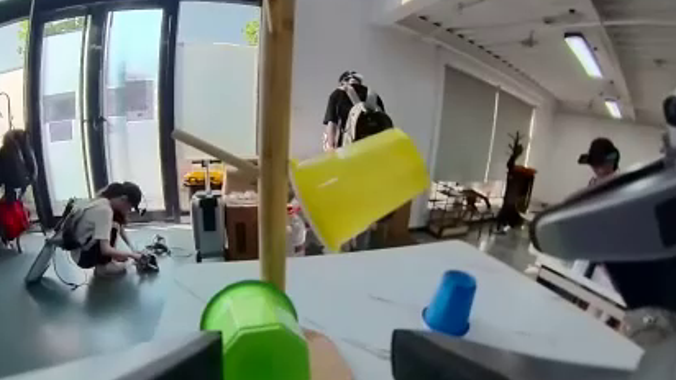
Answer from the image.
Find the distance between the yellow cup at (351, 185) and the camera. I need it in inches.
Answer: Approximately 5.8 in.
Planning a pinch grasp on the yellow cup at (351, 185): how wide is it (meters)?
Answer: Maybe 0.051 m.
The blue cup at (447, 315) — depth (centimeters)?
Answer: About 29.7 cm from the camera.
